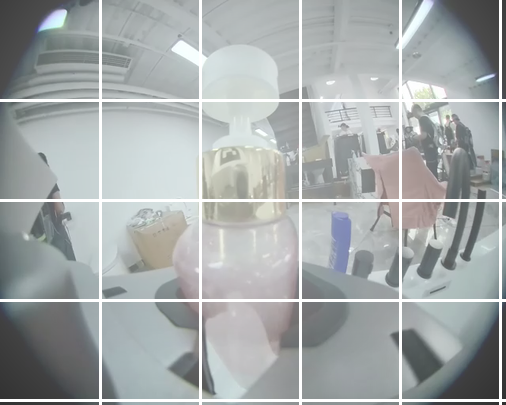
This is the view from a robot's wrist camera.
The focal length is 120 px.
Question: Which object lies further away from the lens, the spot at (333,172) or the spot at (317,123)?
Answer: The spot at (317,123) is more distant.

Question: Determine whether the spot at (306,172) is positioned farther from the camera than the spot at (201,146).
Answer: nope

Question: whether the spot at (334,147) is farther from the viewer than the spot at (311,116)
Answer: nope

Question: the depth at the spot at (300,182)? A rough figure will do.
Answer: The depth is 9 ft.

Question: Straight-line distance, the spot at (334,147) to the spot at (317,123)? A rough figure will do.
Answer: About 4 ft.

